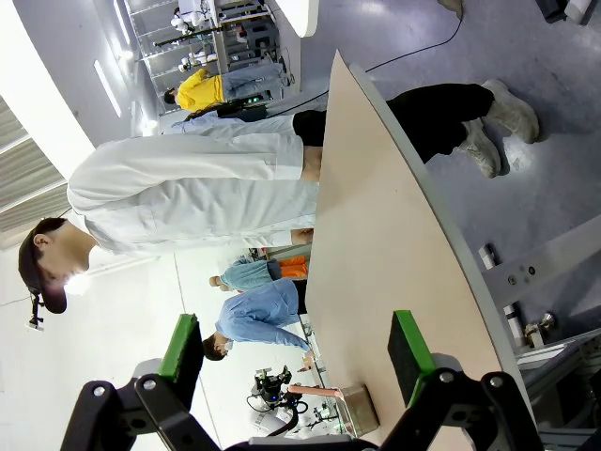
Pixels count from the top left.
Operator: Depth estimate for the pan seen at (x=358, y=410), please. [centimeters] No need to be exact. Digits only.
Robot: 64
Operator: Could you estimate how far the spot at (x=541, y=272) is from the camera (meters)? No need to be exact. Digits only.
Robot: 0.33
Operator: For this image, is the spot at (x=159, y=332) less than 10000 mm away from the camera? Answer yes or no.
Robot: Yes
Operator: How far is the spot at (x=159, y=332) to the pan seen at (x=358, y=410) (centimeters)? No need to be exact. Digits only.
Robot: 463
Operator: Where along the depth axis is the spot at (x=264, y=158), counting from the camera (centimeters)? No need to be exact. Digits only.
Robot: 69
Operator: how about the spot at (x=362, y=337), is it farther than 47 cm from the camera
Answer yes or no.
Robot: Yes
